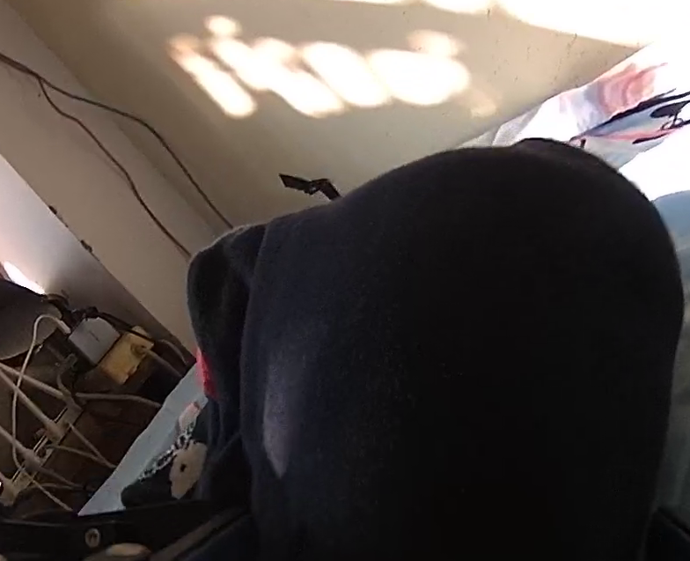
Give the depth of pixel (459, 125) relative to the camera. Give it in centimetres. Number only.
54.4
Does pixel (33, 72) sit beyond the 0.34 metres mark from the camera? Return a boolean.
True
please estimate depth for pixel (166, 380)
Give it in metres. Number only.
0.763
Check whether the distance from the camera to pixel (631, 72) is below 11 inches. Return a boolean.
False
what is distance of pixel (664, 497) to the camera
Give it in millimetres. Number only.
146
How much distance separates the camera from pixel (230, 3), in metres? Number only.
0.577
